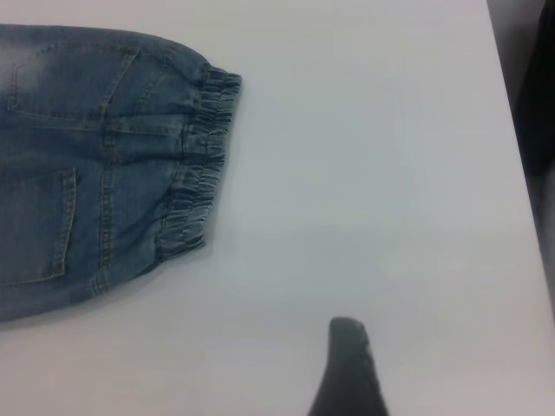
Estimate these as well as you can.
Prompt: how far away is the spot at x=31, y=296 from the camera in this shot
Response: 471 millimetres

